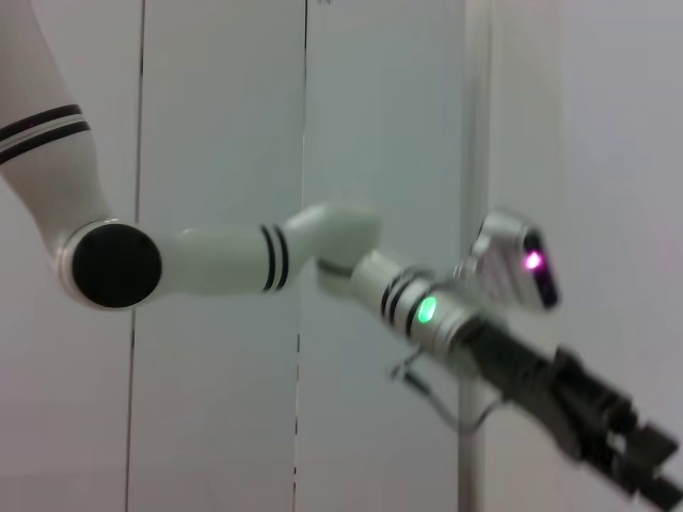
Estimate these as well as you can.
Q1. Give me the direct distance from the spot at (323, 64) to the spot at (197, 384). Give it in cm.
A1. 88 centimeters

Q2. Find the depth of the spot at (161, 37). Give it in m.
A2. 1.67 meters

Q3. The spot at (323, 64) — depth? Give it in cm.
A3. 168 centimeters

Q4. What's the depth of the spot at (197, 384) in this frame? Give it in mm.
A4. 1614 millimeters

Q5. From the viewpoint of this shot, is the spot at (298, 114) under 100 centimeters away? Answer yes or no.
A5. no

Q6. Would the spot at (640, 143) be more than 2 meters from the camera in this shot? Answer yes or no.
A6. no

